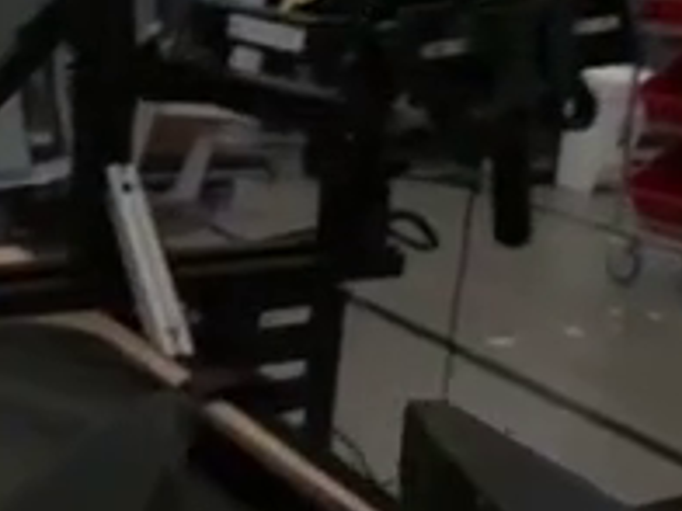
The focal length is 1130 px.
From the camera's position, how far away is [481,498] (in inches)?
3.43

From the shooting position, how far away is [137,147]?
0.786m

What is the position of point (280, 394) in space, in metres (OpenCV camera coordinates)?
(-0.051, 0.110, 0.889)

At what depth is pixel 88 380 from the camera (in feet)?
2.057

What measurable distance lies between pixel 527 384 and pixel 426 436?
2.767 meters

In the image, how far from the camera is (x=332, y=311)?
91.4 cm

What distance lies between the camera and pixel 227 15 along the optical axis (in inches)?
38.91

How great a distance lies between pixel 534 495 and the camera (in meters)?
0.085

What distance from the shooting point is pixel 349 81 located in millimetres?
911

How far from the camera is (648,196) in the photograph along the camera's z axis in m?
3.297

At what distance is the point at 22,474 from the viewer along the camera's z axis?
0.529m

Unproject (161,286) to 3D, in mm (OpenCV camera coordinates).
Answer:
(-124, 21, 760)

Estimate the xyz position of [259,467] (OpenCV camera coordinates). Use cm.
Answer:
(-4.1, 10.1, 53.6)
